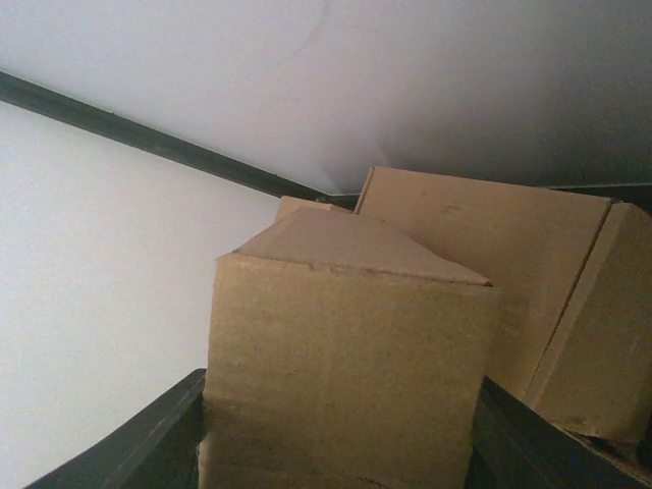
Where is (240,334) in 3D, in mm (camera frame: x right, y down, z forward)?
(-15, 16, 73)

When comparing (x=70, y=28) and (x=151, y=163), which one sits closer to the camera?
(x=70, y=28)

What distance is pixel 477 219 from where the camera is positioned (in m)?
0.200

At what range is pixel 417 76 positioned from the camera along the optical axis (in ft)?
0.726

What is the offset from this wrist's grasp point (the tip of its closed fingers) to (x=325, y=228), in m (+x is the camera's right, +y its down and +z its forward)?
(-0.002, -0.039, 0.040)

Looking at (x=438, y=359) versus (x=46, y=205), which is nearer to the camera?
(x=438, y=359)

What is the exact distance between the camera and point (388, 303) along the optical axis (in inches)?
2.79

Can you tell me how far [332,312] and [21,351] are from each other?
2.029 feet

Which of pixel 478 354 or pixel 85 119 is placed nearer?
pixel 478 354

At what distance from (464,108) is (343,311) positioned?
212 mm

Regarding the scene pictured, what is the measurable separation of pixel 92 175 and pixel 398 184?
0.461 m

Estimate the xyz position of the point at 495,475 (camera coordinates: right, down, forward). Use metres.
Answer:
(0.029, 0.038, 0.065)

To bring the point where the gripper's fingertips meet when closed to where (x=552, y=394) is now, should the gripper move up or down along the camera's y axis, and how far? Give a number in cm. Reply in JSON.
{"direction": "down", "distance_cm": 2.4}

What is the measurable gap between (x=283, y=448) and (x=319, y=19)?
19.2 centimetres

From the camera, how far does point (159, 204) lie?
0.585 meters

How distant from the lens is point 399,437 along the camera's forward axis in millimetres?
74

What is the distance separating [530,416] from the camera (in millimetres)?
65

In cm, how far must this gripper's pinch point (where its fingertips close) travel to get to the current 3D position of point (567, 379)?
11.2

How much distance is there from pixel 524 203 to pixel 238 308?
0.504 feet

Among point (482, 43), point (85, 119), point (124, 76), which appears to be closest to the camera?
point (482, 43)

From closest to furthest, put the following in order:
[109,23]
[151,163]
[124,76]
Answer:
1. [109,23]
2. [124,76]
3. [151,163]

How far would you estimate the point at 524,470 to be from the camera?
0.182 feet

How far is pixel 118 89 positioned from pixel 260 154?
177 millimetres

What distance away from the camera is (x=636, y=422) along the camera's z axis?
0.571 feet

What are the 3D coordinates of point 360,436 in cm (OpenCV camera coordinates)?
(0.7, 3.6, 7.5)

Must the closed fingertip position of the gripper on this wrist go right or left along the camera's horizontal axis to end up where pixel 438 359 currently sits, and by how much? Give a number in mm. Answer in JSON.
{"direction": "right", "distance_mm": 18}

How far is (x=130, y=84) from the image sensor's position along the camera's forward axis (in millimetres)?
379
